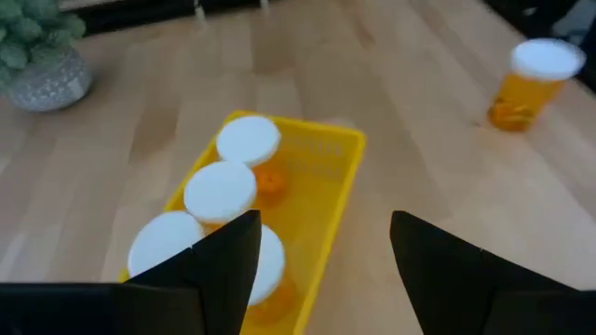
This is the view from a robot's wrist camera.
what is distance of the spot at pixel (382,299) to the camera
Use a full sentence.
From where the picture was taken, the spot at pixel (382,299) is about 199 mm away.
how far is it the spot at pixel (411,316) to the spot at pixel (547,214)
Use a full sentence.
The Euclidean distance from the spot at pixel (411,316) to the spot at pixel (547,214) measures 130 mm.
Guess how far the spot at pixel (1,109) is from the lens. Use a full sentence.
The estimated depth of the spot at pixel (1,109) from the camera is 386 mm.
If you measured straight from the spot at pixel (459,295) to the spot at pixel (447,143) with a ruler, what would you get? Use a full sentence.
The Euclidean distance from the spot at pixel (459,295) to the spot at pixel (447,143) measures 232 mm.
Camera-to-spot at pixel (459,295) range? Tell me briefly.
The spot at pixel (459,295) sits 64 mm from the camera.
How far is the spot at pixel (411,316) from me, looking through this camera? Use a full sentence.
The estimated depth of the spot at pixel (411,316) from the camera is 190 mm.
I want to know how far the spot at pixel (35,74) is from the camera. Tell me briefly.
The spot at pixel (35,74) sits 316 mm from the camera.
How distant is the spot at pixel (382,299) from the spot at pixel (1,109)? Use a full sentence.
The segment joining the spot at pixel (1,109) and the spot at pixel (382,299) has a length of 506 mm.
